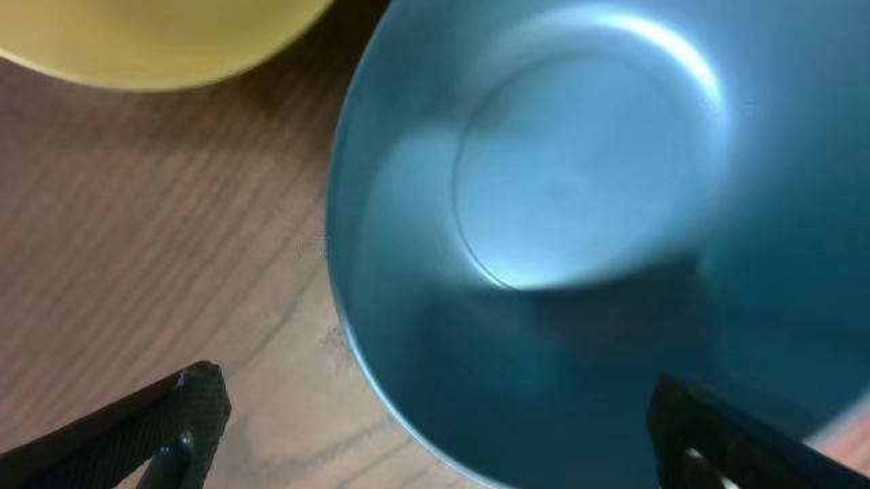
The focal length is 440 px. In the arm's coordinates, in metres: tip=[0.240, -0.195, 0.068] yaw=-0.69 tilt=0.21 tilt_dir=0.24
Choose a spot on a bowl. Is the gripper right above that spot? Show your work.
Bowl: pixel (600, 204)
Where the gripper would land: (413, 318)
Offset right in the picture ≈ 0.074 m
Offset up in the picture ≈ 0.030 m
Picture right, in the arm's axes = (cos(yaw), sin(yaw)) = (cos(-0.69), sin(-0.69)) = (0.771, -0.637)
Picture up, in the arm's axes = (-sin(yaw), cos(yaw)) = (0.637, 0.771)
Move = offset right · picture right + offset up · picture up = 0.074 · (0.771, -0.637) + 0.030 · (0.637, 0.771) = (0.076, -0.024) m
New position = tip + move = (0.240, -0.195) + (0.076, -0.024) = (0.316, -0.219) m
Distance to move = √(0.076² + (-0.024)²) = 0.080 m
Lined up (within 0.02 m)? 0.080 ≥ 0.02, so no
